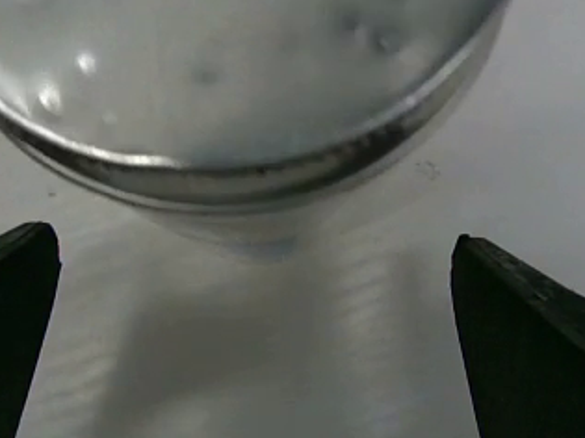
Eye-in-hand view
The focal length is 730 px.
- Tell me if pixel (142, 420) is beyond 4 in from the camera.
- Yes.
- At what distance from the camera does pixel (480, 344) appear?
- 5.2 in.
- I need the actual distance from pixel (39, 179) to pixel (142, 420), not the on-screen one.
- 2.9 in.
- Give me the depth of pixel (39, 179).
- 8.1 in.
- In this picture, how far from the camera is pixel (409, 431)?
- 7.8 in.
- How far does pixel (337, 281) sit from pixel (409, 431)?
- 1.7 in.
- Depth estimate for pixel (181, 385), please.
- 7.9 in.
- Find the distance between pixel (337, 281) and the camera.
- 8.0 in.
